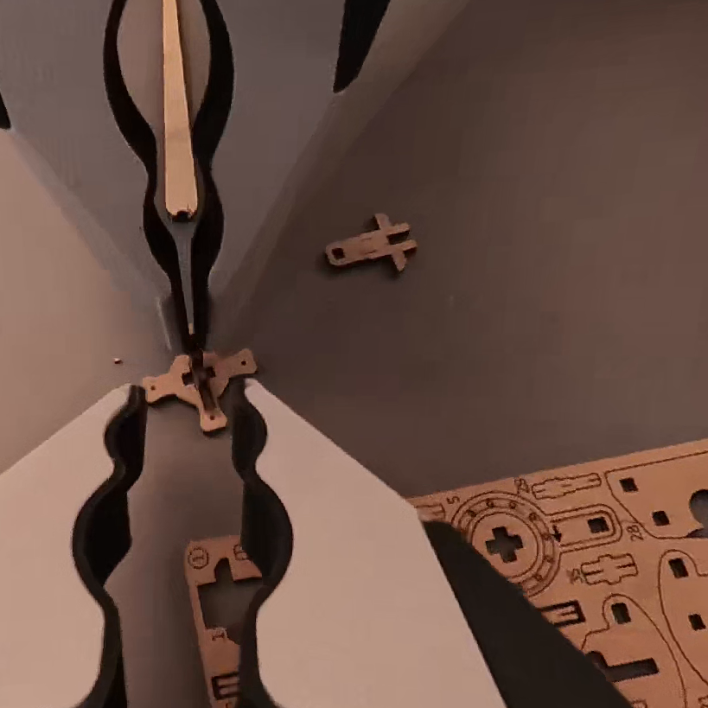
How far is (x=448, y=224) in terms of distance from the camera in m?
0.21

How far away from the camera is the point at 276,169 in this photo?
0.444ft

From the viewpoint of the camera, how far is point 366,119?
22.0cm

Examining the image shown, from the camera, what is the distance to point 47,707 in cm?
6.1

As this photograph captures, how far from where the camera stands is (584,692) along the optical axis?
7.5cm
